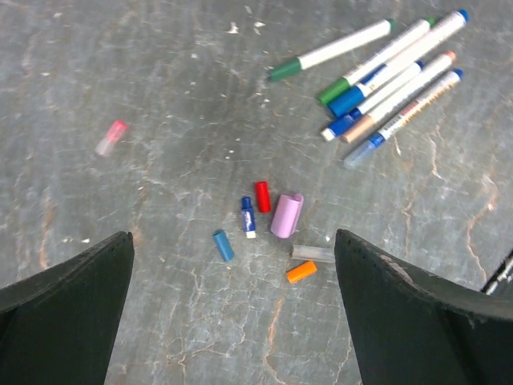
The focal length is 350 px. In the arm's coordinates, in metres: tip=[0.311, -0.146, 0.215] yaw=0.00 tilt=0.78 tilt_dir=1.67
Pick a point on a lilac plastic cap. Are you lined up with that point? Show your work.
Lilac plastic cap: at (287, 214)
Spot straight below the gripper: (254, 189)
Offset right in the image ~ 0.031 m
Offset up in the image ~ -0.022 m
Image right, in the arm's axes = (cos(yaw), sin(yaw)) = (cos(0.00), sin(0.00)) = (1.000, 0.000)
Image up, in the arm's axes = (-sin(yaw), cos(yaw)) = (0.000, 1.000)
Move = offset right * image right + offset up * image up = 0.031 * (1.000, 0.000) + (-0.022) * (0.000, 1.000) = (0.031, -0.022) m
New position = tip + move = (0.311, -0.146) + (0.031, -0.022) = (0.342, -0.168) m
Length of the move = sqrt(0.031**2 + (-0.022)**2) = 0.038 m
Lined up (within 0.02 m)? 0.038 >= 0.02, so no
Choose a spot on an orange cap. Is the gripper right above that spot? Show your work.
Orange cap: at (303, 270)
Spot straight below the gripper: (254, 189)
Offset right in the image ~ 0.049 m
Offset up in the image ~ -0.082 m
Image right, in the arm's axes = (cos(yaw), sin(yaw)) = (cos(0.00), sin(0.00)) = (1.000, 0.000)
Image up, in the arm's axes = (-sin(yaw), cos(yaw)) = (0.000, 1.000)
Move = offset right * image right + offset up * image up = 0.049 * (1.000, 0.000) + (-0.082) * (0.000, 1.000) = (0.049, -0.082) m
New position = tip + move = (0.311, -0.146) + (0.049, -0.082) = (0.360, -0.228) m
Length of the move = sqrt(0.049**2 + (-0.082)**2) = 0.096 m
Lined up (within 0.02 m)? 0.096 >= 0.02, so no
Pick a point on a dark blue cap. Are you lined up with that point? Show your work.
Dark blue cap: at (220, 240)
Spot straight below the gripper: (254, 189)
Offset right in the image ~ -0.035 m
Offset up in the image ~ -0.051 m
Image right, in the arm's axes = (cos(yaw), sin(yaw)) = (cos(0.00), sin(0.00)) = (1.000, 0.000)
Image up, in the arm's axes = (-sin(yaw), cos(yaw)) = (0.000, 1.000)
Move = offset right * image right + offset up * image up = -0.035 * (1.000, 0.000) + (-0.051) * (0.000, 1.000) = (-0.035, -0.051) m
New position = tip + move = (0.311, -0.146) + (-0.035, -0.051) = (0.276, -0.197) m
Length of the move = sqrt((-0.035)**2 + (-0.051)**2) = 0.062 m
Lined up (within 0.02 m)? 0.062 >= 0.02, so no
